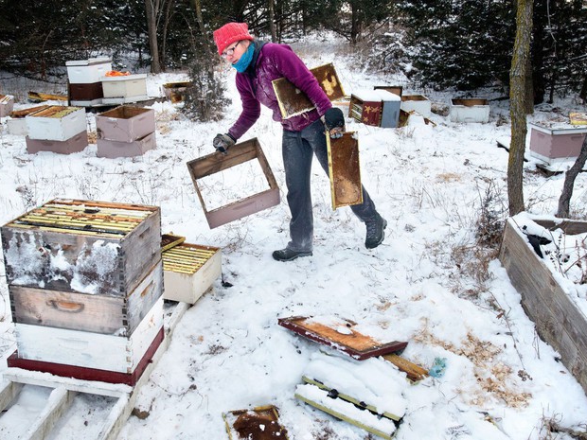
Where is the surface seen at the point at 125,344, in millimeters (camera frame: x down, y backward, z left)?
(618, -2457, 831)

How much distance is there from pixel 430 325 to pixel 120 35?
14.6 metres

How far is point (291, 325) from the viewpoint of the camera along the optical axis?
9.97 feet

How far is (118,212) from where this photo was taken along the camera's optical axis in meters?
2.67

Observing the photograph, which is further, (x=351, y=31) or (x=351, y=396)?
(x=351, y=31)

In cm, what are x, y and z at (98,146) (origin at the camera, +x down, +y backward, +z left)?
(-101, -680, 266)

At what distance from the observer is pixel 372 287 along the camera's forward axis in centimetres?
371

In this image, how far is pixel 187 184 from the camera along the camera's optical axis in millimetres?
5991

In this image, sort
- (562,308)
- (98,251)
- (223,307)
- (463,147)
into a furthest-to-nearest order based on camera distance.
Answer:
(463,147)
(223,307)
(562,308)
(98,251)

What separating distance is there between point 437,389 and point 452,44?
31.2 ft

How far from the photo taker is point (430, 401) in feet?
8.38

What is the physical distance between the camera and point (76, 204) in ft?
9.11

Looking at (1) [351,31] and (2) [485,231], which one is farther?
(1) [351,31]

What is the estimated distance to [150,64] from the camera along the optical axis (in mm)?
15894

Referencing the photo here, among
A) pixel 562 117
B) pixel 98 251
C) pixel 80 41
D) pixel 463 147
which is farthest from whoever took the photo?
pixel 80 41

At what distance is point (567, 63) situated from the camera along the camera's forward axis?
9.22 m

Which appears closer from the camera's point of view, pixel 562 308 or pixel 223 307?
pixel 562 308

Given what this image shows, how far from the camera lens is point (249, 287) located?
12.3ft

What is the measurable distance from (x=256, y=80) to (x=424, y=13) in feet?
25.8

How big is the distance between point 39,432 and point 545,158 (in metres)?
6.62

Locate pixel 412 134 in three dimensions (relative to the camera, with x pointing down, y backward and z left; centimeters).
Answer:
(-135, -778, -189)

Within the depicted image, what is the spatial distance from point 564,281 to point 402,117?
596cm

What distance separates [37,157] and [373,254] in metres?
4.98
